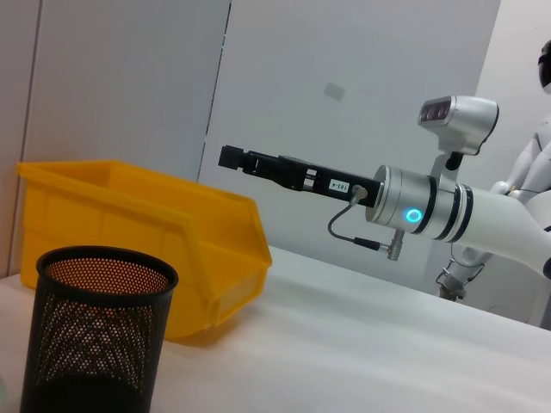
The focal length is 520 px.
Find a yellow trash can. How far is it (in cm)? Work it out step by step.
Position in the image: (130, 233)
Opposite edges: (22, 215), (263, 283)
Size in the image = sqrt((263 - 22)^2 + (283 - 215)^2) = 250 px
True size ≈ 24.0 cm
Distance = focal length * true size / size in the image = 520 * 24.0 / 250 = 49.9 cm
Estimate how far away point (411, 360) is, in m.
0.54
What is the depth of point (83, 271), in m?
0.35
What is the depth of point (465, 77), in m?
0.77
